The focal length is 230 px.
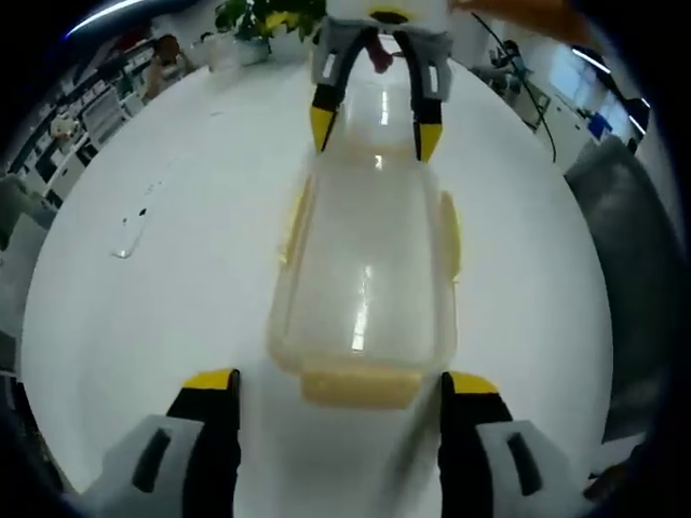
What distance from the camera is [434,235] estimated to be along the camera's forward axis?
165 millimetres

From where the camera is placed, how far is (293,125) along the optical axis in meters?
0.237

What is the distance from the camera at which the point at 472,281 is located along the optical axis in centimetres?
14.9

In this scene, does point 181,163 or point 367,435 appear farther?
point 181,163

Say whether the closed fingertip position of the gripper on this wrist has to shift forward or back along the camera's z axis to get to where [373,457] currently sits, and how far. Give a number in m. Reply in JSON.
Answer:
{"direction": "back", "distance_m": 0.024}

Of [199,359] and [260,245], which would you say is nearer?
[199,359]

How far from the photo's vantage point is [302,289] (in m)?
0.146

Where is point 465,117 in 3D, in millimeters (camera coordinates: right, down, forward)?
(200, -244, 270)

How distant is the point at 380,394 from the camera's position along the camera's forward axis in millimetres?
117

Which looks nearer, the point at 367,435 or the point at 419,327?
the point at 367,435

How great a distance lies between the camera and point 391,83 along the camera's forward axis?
12.58 inches

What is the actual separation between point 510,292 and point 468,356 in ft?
0.216

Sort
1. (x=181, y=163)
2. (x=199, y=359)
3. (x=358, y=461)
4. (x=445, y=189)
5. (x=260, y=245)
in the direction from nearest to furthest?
1. (x=358, y=461)
2. (x=199, y=359)
3. (x=260, y=245)
4. (x=445, y=189)
5. (x=181, y=163)

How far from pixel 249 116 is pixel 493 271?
1.171 ft

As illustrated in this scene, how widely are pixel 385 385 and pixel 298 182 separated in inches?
6.78

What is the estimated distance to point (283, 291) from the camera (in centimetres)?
14.5

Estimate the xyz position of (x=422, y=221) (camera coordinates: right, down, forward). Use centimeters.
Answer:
(6.3, -3.6, 17.0)

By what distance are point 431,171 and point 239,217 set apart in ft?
0.604

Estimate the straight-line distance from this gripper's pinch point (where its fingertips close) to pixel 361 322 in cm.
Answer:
2.5

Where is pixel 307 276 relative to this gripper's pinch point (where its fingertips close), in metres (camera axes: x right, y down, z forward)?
(-0.021, -0.044, 0.025)

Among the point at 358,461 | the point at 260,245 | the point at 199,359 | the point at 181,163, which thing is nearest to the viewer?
the point at 358,461

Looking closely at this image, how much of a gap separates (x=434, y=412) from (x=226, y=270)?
0.564ft

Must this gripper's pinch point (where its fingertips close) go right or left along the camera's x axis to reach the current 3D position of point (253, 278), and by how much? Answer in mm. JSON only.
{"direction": "left", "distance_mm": 60}

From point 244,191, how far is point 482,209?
0.221m

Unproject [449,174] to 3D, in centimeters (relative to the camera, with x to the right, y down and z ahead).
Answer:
(10.8, -9.4, 19.9)

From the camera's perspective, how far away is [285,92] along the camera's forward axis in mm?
298

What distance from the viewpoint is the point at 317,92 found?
0.144 meters
